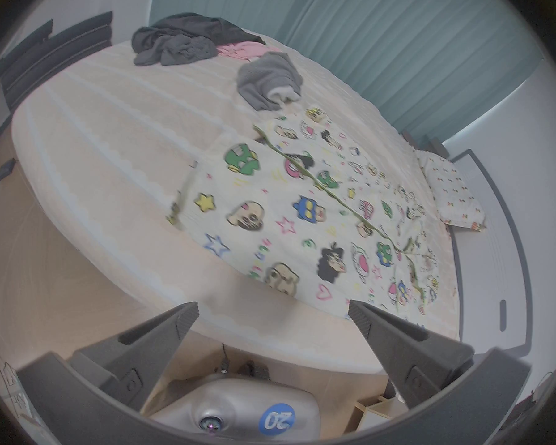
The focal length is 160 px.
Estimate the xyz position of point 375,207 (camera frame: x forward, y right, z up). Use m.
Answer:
(0.317, 0.211, 0.034)

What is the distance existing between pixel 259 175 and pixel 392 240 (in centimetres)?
30.8

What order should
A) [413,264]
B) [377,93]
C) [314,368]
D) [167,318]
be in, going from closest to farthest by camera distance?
[167,318] → [314,368] → [413,264] → [377,93]

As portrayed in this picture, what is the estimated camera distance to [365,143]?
1.504 feet

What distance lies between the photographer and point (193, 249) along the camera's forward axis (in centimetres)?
14.9

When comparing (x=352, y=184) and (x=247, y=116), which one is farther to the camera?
(x=352, y=184)

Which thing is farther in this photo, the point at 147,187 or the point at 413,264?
the point at 413,264

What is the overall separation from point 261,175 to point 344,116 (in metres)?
0.487

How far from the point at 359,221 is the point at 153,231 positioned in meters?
0.307

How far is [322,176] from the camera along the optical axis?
0.276m

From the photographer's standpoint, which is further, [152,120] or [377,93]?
[377,93]

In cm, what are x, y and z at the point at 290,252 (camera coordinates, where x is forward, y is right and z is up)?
(19.1, 1.5, -3.6)

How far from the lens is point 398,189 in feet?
1.451

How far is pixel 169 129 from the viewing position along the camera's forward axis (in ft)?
0.607

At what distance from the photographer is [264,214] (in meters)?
0.196

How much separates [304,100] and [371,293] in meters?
0.510

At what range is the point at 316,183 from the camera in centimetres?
25.7

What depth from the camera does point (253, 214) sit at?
189mm

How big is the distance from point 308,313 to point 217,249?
13.1 centimetres

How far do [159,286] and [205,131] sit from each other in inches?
8.57

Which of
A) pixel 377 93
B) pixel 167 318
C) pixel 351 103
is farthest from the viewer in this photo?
pixel 377 93

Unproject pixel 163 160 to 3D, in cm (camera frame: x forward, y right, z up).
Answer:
(16.5, -14.1, 7.8)

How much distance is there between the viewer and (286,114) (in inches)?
12.73
